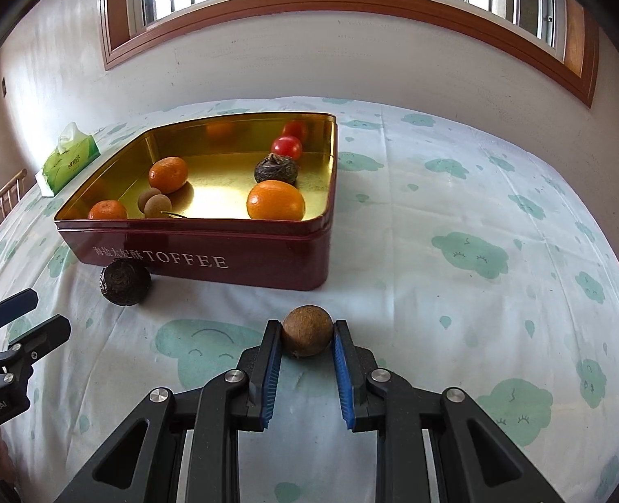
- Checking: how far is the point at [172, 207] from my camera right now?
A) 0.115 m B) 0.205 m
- B
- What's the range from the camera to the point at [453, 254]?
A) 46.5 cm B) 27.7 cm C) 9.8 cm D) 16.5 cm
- D
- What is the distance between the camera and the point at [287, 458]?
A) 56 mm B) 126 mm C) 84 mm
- C
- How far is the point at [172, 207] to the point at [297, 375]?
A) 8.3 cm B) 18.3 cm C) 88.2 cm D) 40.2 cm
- B
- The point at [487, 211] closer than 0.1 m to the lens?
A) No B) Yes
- A
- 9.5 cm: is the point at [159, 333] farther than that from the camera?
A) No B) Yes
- B
